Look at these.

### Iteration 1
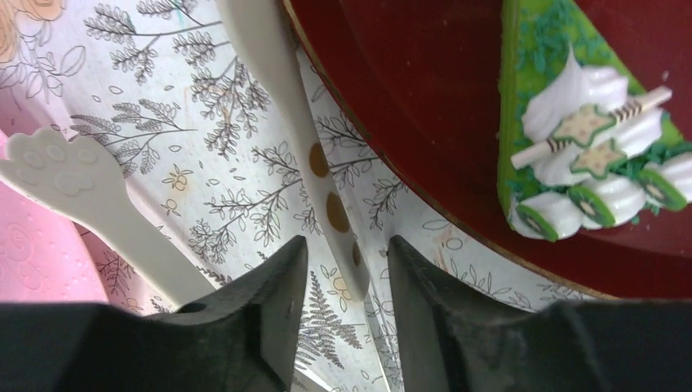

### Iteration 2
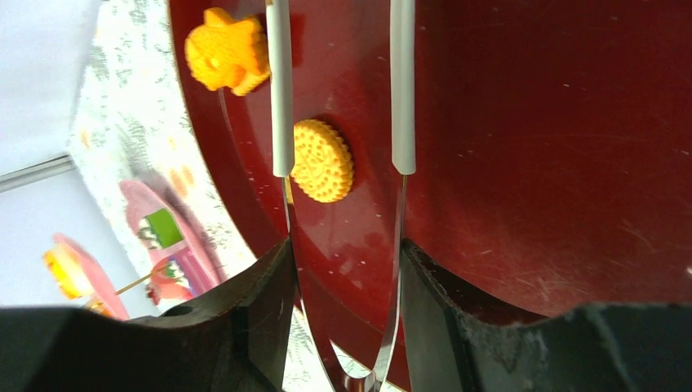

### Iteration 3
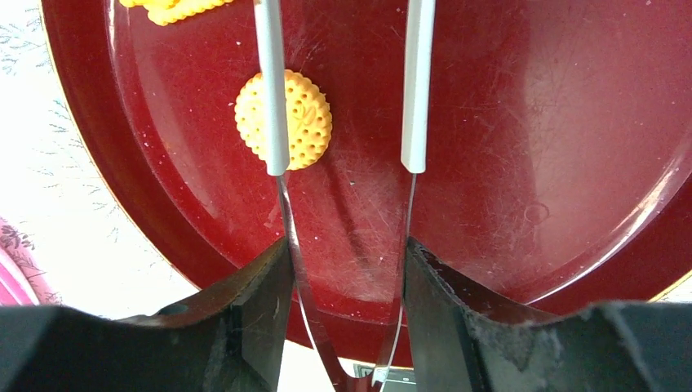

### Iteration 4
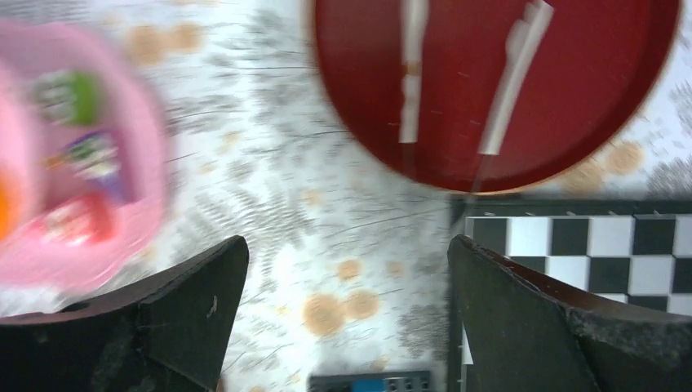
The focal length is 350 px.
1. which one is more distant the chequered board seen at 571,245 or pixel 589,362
Probably the chequered board seen at 571,245.
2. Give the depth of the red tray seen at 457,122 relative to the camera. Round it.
Around 32 centimeters.
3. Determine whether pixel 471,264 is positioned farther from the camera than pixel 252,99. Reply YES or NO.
NO
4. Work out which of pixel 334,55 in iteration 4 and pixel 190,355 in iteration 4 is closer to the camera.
Pixel 190,355 in iteration 4 is nearer.
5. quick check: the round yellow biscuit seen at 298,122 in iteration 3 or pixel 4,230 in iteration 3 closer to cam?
The round yellow biscuit seen at 298,122 in iteration 3 is nearer.
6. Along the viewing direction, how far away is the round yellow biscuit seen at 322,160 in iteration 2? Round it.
Estimated at 19 centimeters.
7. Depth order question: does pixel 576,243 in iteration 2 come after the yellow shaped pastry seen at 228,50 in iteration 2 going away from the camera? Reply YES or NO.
NO
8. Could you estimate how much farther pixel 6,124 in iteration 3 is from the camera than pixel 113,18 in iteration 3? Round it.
About 6 centimeters further away.
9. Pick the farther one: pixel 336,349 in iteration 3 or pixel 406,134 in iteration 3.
My answer is pixel 336,349 in iteration 3.
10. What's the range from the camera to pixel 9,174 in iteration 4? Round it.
Pixel 9,174 in iteration 4 sits about 24 centimeters away.
